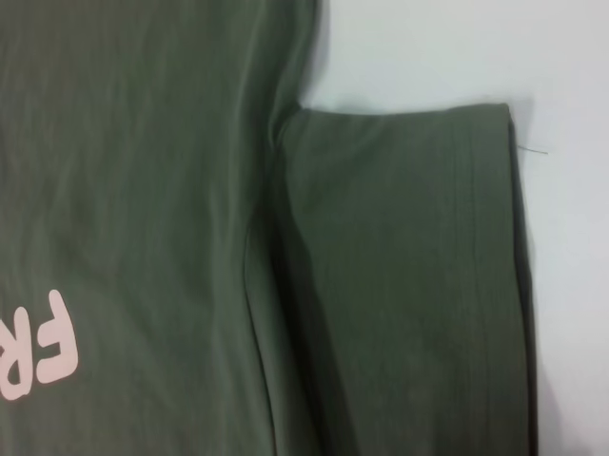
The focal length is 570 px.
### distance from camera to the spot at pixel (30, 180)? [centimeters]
Maybe 34.2 centimeters.

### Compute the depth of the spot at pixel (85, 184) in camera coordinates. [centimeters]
I'd estimate 31.7 centimeters.

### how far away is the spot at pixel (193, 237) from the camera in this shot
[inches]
I'd estimate 10.6 inches.

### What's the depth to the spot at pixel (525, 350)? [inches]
Depth: 7.5 inches.

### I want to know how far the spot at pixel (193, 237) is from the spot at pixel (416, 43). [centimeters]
About 13.0 centimeters, straight-line.

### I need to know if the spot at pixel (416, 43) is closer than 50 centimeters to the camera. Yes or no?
yes

